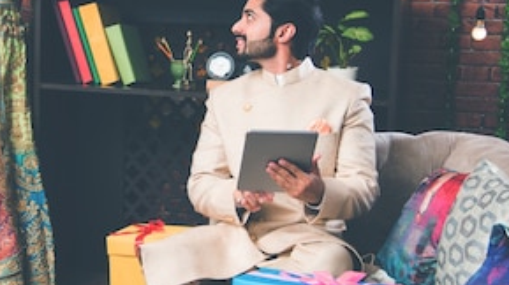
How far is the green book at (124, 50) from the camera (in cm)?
420.1
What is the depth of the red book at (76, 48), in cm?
422.3
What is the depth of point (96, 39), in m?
4.20
